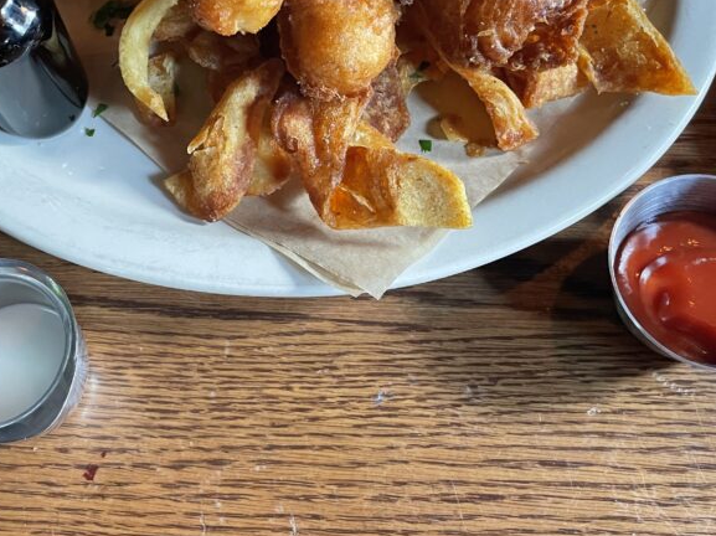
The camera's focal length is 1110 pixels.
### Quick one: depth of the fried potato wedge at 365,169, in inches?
It's roughly 13.9in from the lens.

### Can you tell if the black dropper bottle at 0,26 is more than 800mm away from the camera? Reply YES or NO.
NO

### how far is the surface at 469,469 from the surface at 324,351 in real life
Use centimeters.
It comes to 5.8cm.

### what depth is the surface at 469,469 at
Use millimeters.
About 342mm from the camera.

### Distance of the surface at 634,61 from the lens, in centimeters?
Its depth is about 37.5cm.

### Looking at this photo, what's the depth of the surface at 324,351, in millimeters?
360mm or so.

